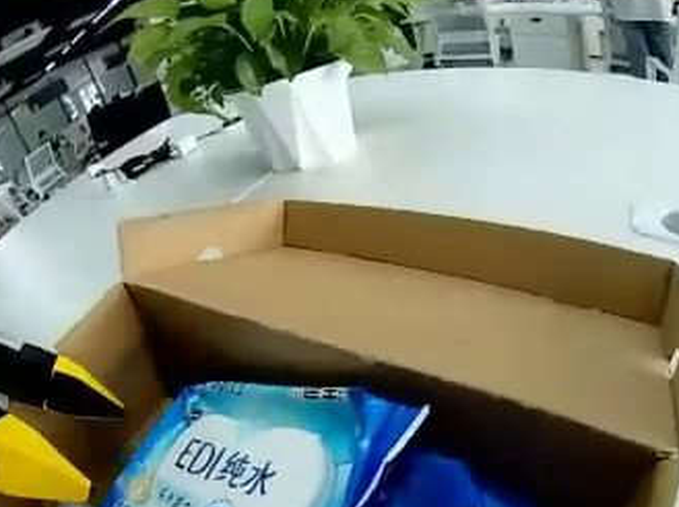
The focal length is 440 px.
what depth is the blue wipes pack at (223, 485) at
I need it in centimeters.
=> Roughly 14.8 centimeters
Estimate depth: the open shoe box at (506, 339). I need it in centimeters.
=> Roughly 16.8 centimeters
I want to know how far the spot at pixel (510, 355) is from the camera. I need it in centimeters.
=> Roughly 15.0 centimeters
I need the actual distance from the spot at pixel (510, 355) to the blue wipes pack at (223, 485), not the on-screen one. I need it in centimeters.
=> Roughly 12.3 centimeters
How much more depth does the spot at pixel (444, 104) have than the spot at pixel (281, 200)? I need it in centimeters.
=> Roughly 31.8 centimeters
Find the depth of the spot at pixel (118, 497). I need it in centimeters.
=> Roughly 17.3 centimeters
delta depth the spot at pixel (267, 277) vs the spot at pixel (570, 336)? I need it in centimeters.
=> Roughly 8.5 centimeters
